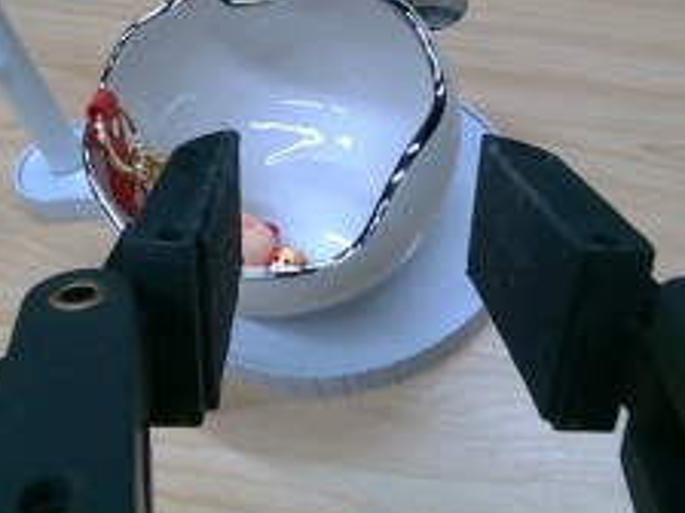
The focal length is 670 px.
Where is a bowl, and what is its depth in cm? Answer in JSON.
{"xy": [285, 53], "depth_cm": 28.4}
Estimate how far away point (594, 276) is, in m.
0.076
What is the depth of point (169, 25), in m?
0.259
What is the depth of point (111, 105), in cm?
24.3
